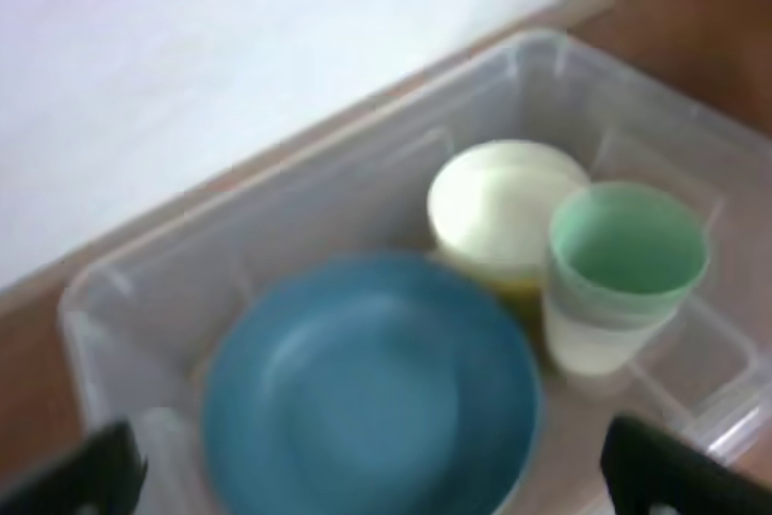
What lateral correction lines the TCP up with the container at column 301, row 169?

Just about 5 cm left.

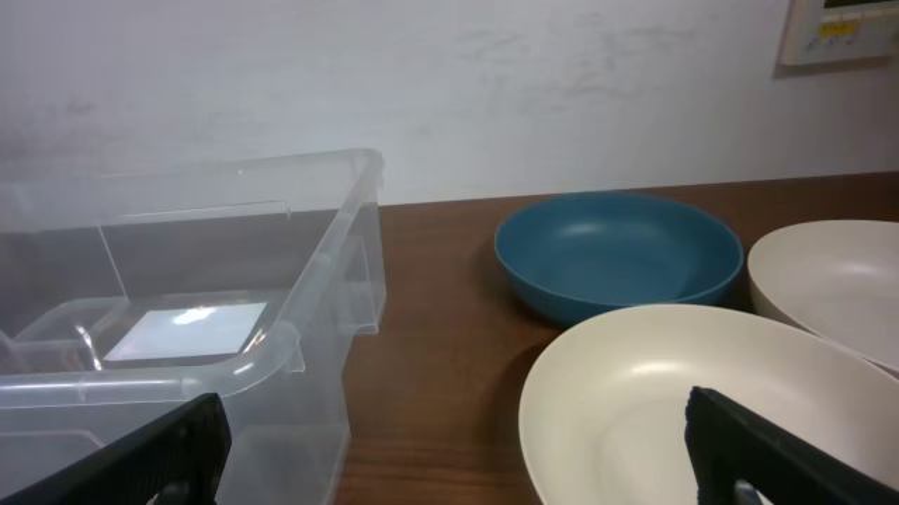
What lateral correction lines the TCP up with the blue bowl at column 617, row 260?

Just about 17 cm right.

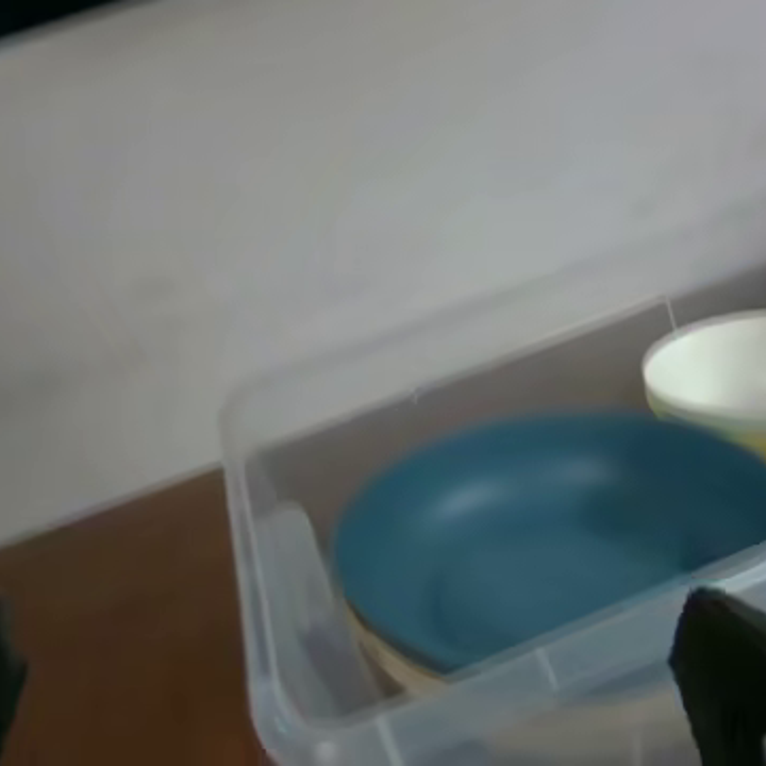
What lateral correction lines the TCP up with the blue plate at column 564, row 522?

Just about 11 cm right.

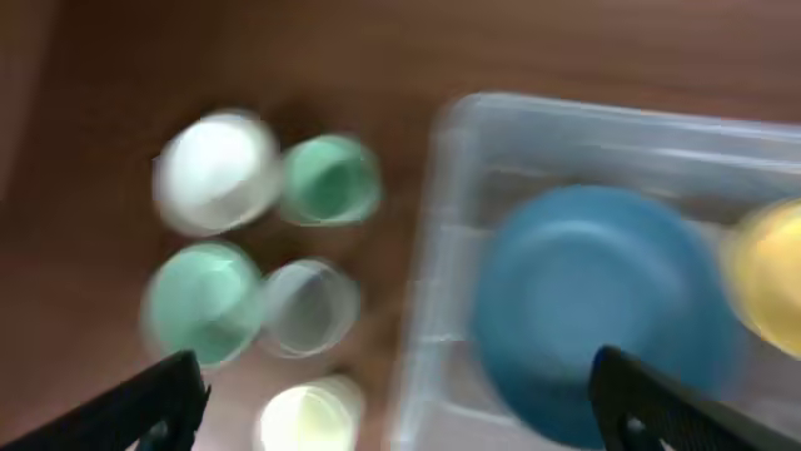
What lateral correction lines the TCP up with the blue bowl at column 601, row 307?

Just about 18 cm right.

